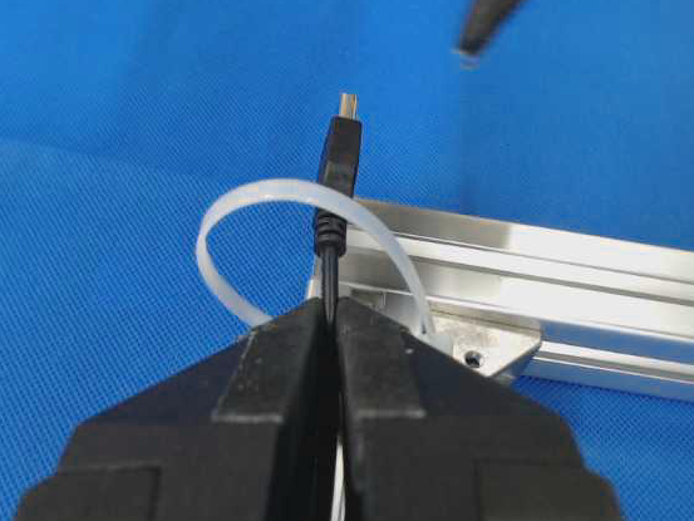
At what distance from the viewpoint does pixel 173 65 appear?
0.27 metres

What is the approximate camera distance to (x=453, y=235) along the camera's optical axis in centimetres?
20.7

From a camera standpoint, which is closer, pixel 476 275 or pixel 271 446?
pixel 271 446

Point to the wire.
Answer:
(329,244)

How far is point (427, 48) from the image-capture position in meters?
0.29

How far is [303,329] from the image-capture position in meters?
0.13

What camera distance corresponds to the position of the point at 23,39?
0.27 metres

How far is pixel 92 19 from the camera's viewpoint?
0.925 feet

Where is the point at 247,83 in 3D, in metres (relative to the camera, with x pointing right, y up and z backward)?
(-0.033, 0.059, -0.272)

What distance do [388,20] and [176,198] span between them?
0.11 metres

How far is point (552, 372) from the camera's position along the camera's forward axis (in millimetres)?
212

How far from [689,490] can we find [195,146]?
0.17 metres

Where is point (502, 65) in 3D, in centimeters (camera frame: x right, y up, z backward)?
(5.5, 6.9, -29.2)

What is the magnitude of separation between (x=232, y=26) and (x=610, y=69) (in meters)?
0.14

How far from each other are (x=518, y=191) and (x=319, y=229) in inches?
4.71

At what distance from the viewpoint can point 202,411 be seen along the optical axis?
95 millimetres

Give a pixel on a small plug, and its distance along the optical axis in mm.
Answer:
[340, 143], 160 mm

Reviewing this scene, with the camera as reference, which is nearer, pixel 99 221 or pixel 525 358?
pixel 525 358

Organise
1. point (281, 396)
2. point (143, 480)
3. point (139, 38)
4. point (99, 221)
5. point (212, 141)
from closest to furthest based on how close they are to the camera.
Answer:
point (143, 480), point (281, 396), point (99, 221), point (212, 141), point (139, 38)
